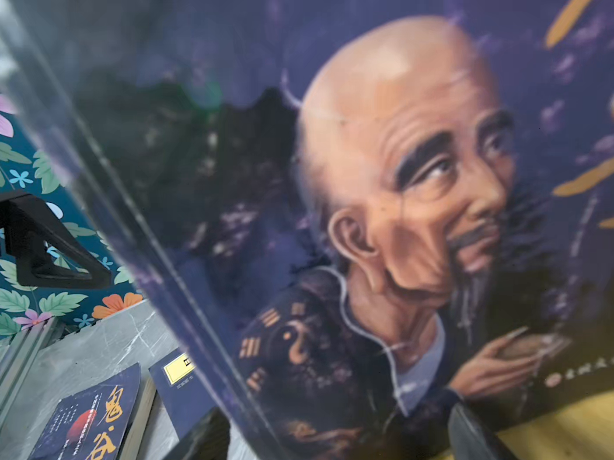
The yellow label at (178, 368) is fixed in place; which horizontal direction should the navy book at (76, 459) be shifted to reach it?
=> right
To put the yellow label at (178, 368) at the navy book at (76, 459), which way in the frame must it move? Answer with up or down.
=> down
